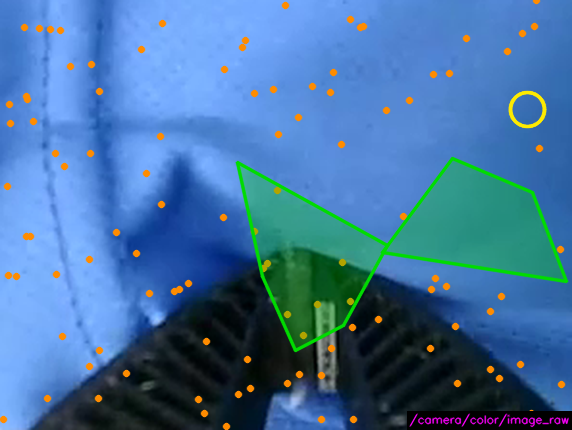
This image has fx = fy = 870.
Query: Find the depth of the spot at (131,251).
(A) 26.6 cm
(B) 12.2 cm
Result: B
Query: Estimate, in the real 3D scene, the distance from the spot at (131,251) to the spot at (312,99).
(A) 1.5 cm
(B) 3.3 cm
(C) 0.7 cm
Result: B
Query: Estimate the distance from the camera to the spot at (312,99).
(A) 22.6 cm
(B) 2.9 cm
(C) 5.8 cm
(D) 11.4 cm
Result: D
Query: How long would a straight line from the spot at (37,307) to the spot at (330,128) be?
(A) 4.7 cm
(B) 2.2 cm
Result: A
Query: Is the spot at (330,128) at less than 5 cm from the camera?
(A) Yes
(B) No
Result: B
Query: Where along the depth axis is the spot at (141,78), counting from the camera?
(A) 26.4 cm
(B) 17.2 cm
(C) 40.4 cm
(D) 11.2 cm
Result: D
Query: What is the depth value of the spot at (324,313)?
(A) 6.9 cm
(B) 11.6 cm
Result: B
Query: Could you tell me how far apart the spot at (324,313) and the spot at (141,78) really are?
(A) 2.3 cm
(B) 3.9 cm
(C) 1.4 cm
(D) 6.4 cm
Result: B
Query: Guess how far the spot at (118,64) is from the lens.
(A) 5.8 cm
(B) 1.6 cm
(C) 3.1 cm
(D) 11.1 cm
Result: D
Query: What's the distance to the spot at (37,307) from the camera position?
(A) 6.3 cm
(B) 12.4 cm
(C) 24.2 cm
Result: B
